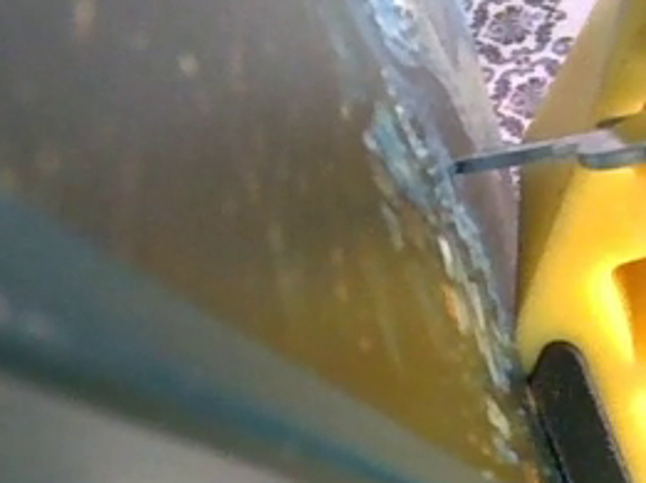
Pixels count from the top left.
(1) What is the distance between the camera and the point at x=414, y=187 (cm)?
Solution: Around 7.6 centimeters.
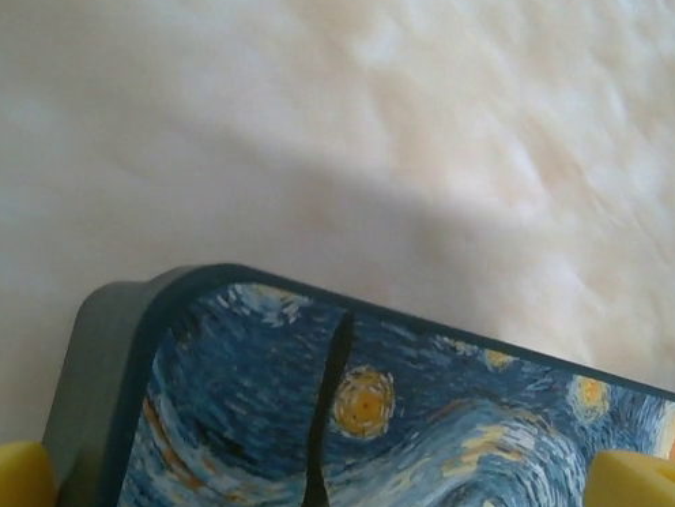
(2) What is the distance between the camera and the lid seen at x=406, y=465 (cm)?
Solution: Around 9.6 centimeters.
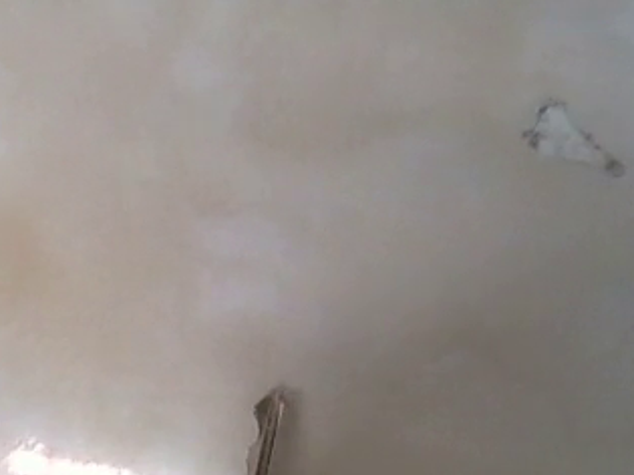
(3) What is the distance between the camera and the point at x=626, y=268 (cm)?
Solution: Around 9.4 centimeters.
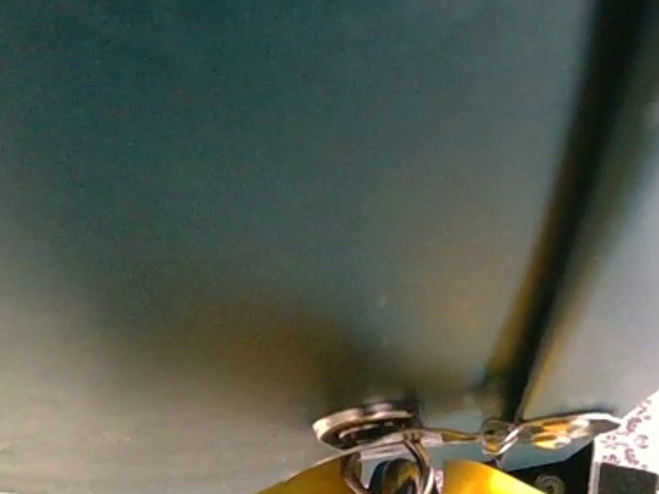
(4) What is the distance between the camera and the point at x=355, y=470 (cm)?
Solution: Around 8.5 centimeters.
